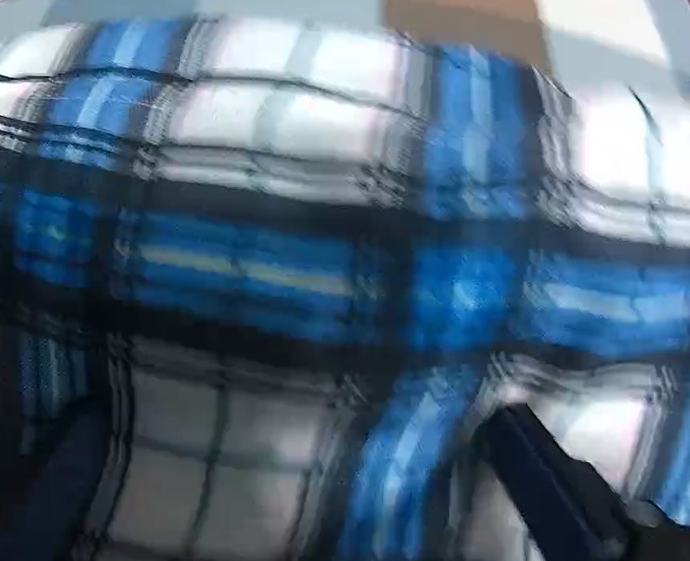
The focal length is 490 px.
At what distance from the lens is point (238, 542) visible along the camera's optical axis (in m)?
0.102

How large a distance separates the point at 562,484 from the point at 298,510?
0.058 meters

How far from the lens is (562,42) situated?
0.556 feet

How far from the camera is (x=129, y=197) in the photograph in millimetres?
94

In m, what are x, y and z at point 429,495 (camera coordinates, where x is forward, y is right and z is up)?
(0.107, 0.021, -0.050)

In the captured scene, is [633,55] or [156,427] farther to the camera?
[633,55]

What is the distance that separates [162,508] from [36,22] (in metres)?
0.191

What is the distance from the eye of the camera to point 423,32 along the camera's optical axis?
0.162 m

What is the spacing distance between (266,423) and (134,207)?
0.176 feet

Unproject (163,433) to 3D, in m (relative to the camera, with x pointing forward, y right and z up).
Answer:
(0.101, -0.040, -0.034)

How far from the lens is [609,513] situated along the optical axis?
68 mm

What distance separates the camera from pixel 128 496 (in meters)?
0.100

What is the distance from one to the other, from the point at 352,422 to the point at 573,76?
15.1 cm

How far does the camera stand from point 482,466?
0.108 metres

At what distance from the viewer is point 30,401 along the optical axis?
97 millimetres

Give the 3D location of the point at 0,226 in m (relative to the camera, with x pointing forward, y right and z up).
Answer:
(0.092, -0.078, 0.012)

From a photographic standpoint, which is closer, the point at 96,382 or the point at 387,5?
the point at 96,382

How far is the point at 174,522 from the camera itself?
101 mm

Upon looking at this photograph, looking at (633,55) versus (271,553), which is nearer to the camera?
(271,553)

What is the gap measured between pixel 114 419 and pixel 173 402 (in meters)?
0.016
